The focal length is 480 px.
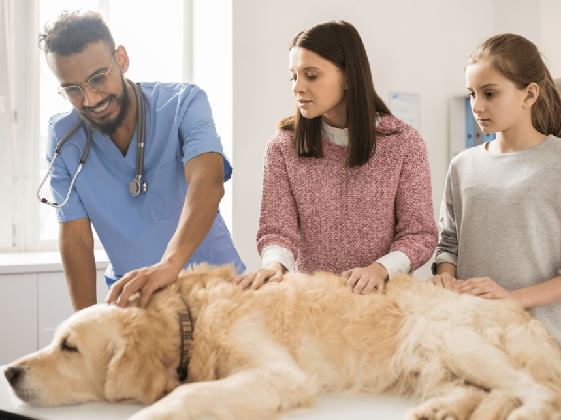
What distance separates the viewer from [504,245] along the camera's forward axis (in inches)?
58.2

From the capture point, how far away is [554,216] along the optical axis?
4.60ft

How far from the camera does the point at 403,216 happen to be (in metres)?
1.54

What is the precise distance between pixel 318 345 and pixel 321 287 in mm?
164

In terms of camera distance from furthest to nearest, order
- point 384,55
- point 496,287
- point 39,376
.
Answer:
point 384,55 → point 496,287 → point 39,376

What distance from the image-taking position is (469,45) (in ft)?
14.5

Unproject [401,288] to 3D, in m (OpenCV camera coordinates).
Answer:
(0.31, 0.20, 1.25)

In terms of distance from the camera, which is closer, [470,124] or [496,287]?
[496,287]

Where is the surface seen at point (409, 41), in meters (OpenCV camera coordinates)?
(1.09, -1.44, 4.06)

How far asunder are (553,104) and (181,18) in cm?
284

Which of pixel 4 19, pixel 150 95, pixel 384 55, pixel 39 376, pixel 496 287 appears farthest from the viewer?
pixel 384 55

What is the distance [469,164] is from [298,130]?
0.59 m

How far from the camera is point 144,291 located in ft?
3.52

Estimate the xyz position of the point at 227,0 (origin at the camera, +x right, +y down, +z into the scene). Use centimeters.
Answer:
(-36, -142, 325)

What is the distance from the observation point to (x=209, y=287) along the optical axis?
46.0 inches

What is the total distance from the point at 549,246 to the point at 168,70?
306 cm

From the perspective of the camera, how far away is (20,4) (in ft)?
10.7

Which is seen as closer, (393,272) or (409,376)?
(409,376)

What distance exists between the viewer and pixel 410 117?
4.10 meters

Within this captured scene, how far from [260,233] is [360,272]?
0.44 metres

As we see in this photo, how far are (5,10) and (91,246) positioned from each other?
7.63 feet

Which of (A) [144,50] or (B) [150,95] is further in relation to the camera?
(A) [144,50]

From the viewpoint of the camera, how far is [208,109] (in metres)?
1.73
